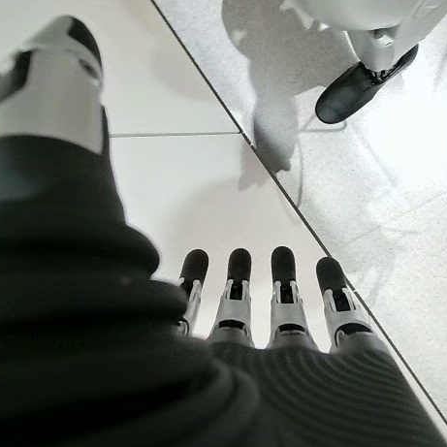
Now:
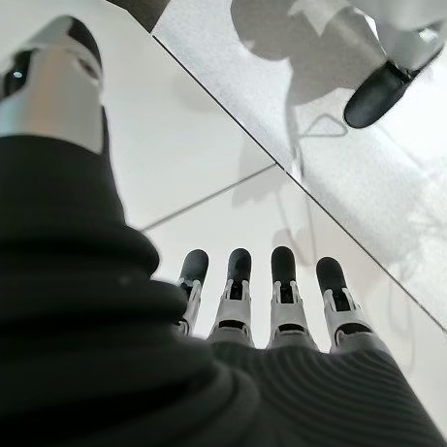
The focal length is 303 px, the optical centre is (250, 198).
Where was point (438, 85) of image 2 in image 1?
[407, 84]
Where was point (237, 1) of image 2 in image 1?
out of view
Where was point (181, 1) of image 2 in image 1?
out of view
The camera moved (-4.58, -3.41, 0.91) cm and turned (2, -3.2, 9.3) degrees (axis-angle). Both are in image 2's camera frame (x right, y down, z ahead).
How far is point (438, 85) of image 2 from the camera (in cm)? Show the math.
Same point in image 1: (407, 84)
Lens distortion: too large to triangulate
Estimated depth ≈ 53.0 cm
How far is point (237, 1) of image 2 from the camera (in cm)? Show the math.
Same point in image 1: out of view, so can't triangulate
Estimated depth ≈ 59.3 cm
